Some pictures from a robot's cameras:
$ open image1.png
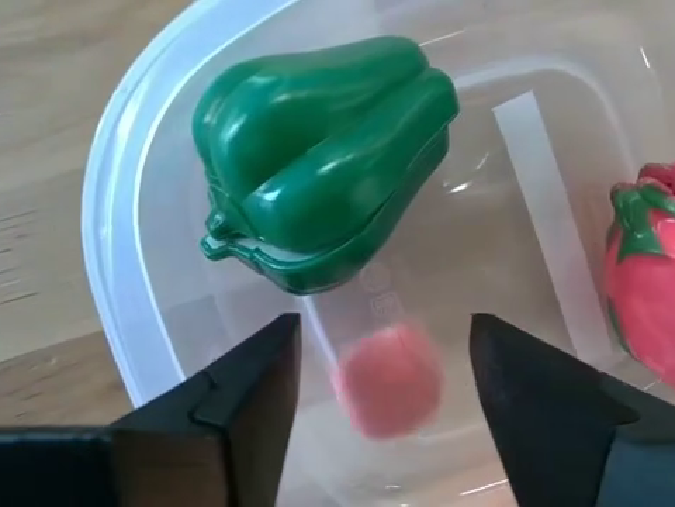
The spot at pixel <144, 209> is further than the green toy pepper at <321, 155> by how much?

About 1.3 inches.

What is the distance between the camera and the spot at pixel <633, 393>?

About 2.6 inches.

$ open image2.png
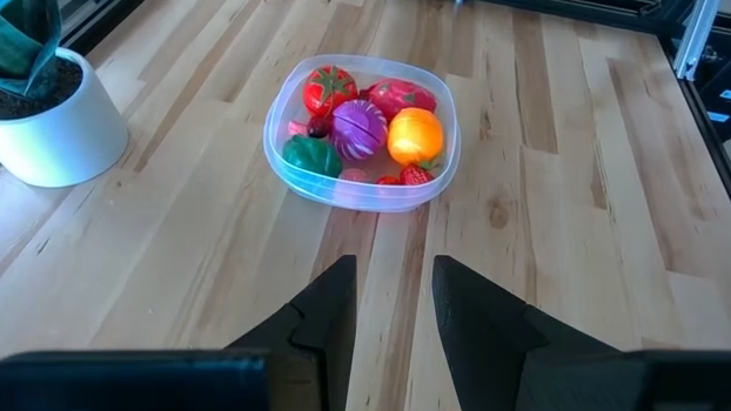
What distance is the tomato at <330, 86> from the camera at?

About 14.0 inches.

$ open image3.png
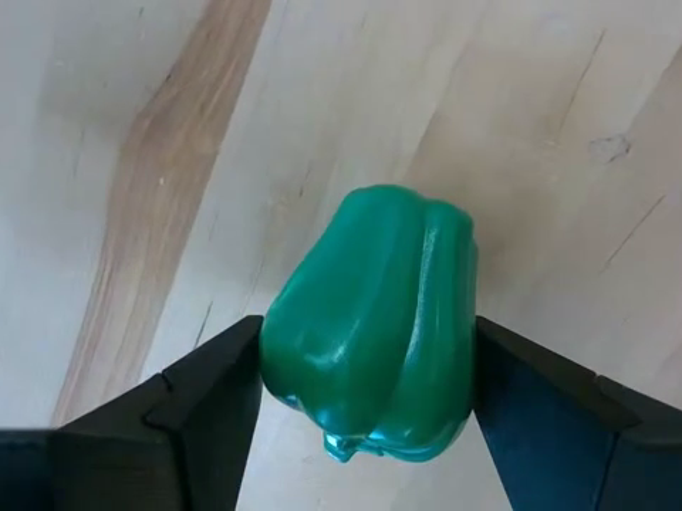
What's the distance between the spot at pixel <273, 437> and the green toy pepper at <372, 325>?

About 2.4 inches.

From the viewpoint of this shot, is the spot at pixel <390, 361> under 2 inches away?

No.

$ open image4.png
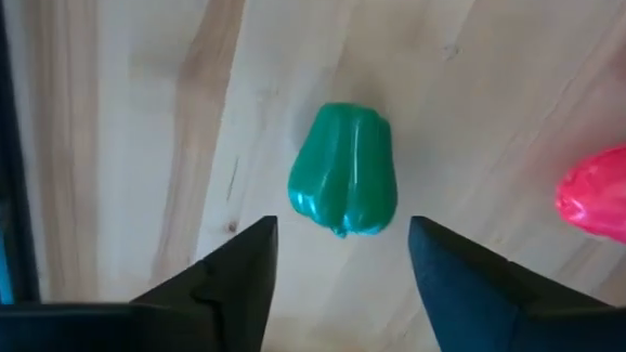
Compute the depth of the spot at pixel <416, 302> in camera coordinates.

About 8.7 inches.

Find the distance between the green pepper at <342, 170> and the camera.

About 5.4 inches.

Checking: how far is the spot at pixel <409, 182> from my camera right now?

About 6.8 inches.

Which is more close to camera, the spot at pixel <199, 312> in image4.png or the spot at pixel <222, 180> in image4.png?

The spot at pixel <199, 312> in image4.png.

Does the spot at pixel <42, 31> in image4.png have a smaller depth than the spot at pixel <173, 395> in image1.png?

No.

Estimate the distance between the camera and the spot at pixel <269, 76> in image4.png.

About 5.7 inches.

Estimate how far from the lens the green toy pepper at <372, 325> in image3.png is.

About 3.6 inches.

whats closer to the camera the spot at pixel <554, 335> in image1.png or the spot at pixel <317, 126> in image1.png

The spot at pixel <317, 126> in image1.png.

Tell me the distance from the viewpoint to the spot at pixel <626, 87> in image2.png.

About 19.1 inches.

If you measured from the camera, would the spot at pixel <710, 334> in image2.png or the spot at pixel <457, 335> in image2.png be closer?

The spot at pixel <457, 335> in image2.png.

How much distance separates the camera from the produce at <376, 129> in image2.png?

About 13.1 inches.

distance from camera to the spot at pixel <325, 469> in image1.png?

About 5.2 inches.

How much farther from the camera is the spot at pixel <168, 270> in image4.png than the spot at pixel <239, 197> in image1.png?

4.9 inches.

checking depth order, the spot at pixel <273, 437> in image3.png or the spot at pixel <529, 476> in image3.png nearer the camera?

The spot at pixel <529, 476> in image3.png.

